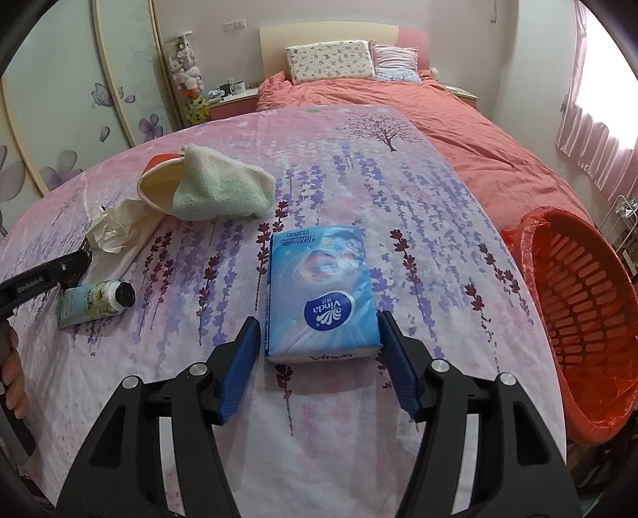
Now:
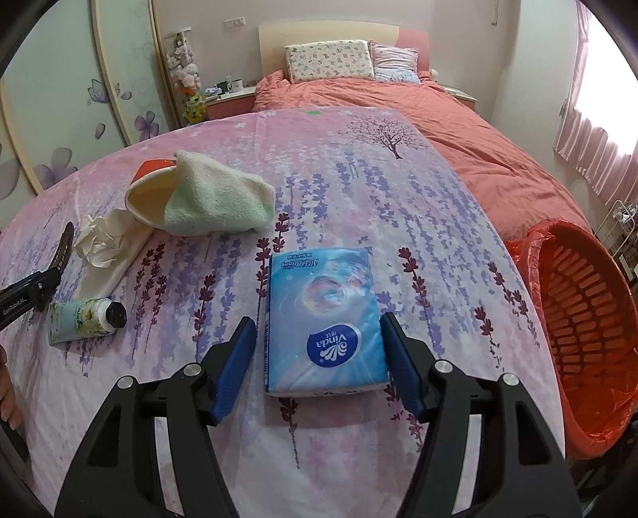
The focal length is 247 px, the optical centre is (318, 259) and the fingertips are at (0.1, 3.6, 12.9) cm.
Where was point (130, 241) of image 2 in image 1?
[140, 230]
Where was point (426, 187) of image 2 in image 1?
[418, 176]
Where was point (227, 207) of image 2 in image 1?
[230, 193]
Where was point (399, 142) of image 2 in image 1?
[394, 136]
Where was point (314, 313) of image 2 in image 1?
[310, 282]
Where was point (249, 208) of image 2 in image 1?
[251, 195]
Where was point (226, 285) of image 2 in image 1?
[229, 264]
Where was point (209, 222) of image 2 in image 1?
[214, 207]
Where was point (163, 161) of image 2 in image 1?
[171, 155]
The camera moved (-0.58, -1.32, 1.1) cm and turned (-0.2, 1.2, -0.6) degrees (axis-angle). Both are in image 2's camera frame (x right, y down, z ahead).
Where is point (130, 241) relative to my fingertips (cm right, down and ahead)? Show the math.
Match in image 1: (140, 230)
Lens distortion: too large to triangulate
Depth by eye ≈ 14.8 cm
Right of the camera ≈ -14.3 cm
Down from the camera ≈ -1.4 cm
Offset = (right, down, depth) - fingertips = (-14.3, -1.4, 14.8) - (0.1, 3.6, 12.9) = (-14.4, -5.0, 1.9) cm
Between the fingers? no
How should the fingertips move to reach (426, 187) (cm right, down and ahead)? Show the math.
Match in image 1: (418, 176)
Lens distortion: noticeable, but triangulation still works here
Without the rotation = (418, 176) rotated by (0.2, -1.2, 0.6) degrees = (413, 177)
Parallax in x = 413 - 426 = -13 px
Pixels from centre = 413 - 318 = 95 px
Depth = (focal length · move right - pixels from centre · move ahead) / parallax = (247 · (-0.58) - 95 · 1.1) / (-13) = (-143.26 - 104.5) / (-13) = -247.76 / (-13) = 19.1 cm
Right of the camera ≈ 9.3 cm
Down from the camera ≈ -6.2 cm
Offset = (right, down, depth) - fingertips = (9.3, -6.2, 19.1) - (0.1, 3.6, 12.9) = (9.2, -9.8, 6.2) cm
Between the fingers? no
